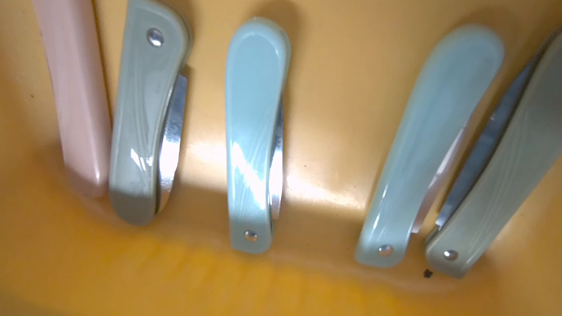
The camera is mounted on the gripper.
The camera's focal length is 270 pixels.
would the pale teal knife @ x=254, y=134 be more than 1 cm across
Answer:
Yep
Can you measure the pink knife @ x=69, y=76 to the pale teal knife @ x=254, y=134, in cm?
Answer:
About 7.9 cm
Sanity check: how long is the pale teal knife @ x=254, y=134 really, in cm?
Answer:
About 9.7 cm
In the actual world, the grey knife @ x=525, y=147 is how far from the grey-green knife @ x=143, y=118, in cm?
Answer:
About 14.8 cm
